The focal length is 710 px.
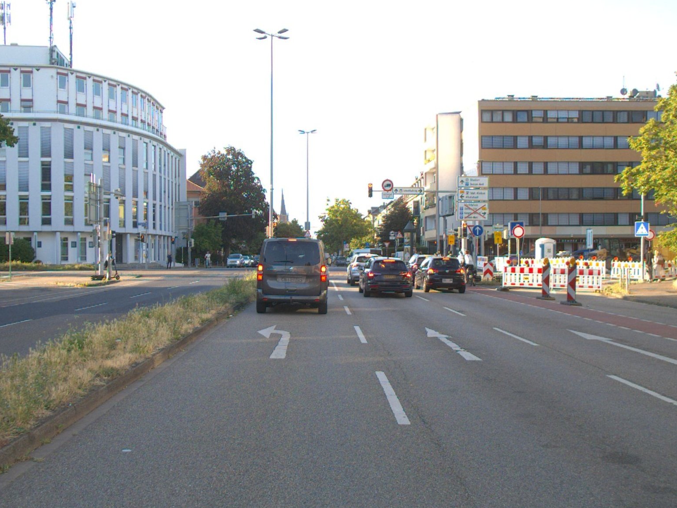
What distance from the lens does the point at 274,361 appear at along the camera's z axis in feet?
33.2

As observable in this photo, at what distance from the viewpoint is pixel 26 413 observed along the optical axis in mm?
5636

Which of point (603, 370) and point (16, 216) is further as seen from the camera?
point (16, 216)

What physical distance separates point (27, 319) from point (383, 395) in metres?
12.1

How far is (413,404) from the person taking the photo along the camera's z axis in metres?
7.36

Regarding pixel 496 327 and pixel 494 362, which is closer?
pixel 494 362

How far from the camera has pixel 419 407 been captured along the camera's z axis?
719 cm

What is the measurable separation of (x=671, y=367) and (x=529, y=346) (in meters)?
2.52

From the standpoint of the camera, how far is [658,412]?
717 centimetres

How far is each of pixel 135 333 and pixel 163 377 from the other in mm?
2830

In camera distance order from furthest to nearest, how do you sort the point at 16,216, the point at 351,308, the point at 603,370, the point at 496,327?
the point at 16,216
the point at 351,308
the point at 496,327
the point at 603,370

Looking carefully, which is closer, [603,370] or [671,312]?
[603,370]

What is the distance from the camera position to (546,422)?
22.1 feet

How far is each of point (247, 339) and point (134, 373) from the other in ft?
14.5

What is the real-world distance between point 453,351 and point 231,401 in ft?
16.3

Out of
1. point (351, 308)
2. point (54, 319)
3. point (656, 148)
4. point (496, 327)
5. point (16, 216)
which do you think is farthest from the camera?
point (16, 216)

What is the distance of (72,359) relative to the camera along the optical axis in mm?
8508

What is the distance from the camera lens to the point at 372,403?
7349 mm

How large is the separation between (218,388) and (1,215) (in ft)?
261

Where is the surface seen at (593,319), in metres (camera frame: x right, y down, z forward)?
(6.24, 1.53, 17.61)

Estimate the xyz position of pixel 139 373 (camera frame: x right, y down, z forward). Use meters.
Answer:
(-2.42, 1.38, 8.55)

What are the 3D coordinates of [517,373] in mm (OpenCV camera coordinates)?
(2359, 1502, 9460)

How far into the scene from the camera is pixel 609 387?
8385 mm
